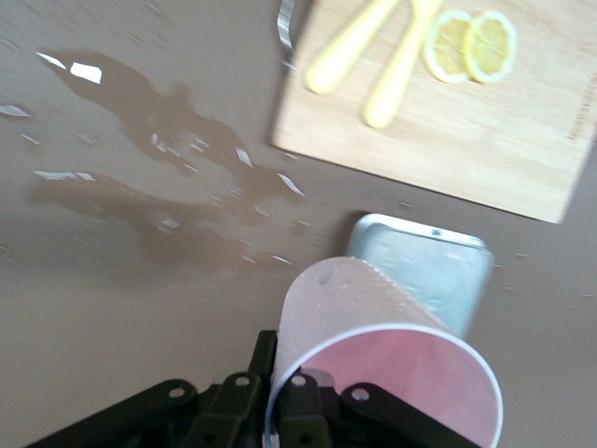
Question: State how much farther from the camera the point at (476, 193) is than the point at (53, 142).
A. 9.4 centimeters
B. 15.6 centimeters
C. 43.4 centimeters
D. 26.1 centimeters
Answer: A

Question: Check: the point at (157, 399) nearer than 20 centimeters to camera?
A. Yes
B. No
Answer: A

Question: I'm trying to figure out how much farther back the point at (533, 313) is than the point at (402, 45). Any idea?
A. 8.3 centimeters
B. 14.5 centimeters
C. 25.5 centimeters
D. 4.7 centimeters
Answer: B

Question: How far does the camera sit from the point at (273, 219)?
A. 17.0 centimeters
B. 8.5 centimeters
C. 4.2 centimeters
D. 34.3 centimeters
Answer: D

Question: Tell me the distance between the camera and the point at (31, 313).
A. 68.6 centimeters
B. 46.2 centimeters
C. 31.1 centimeters
D. 102.0 centimeters
Answer: C

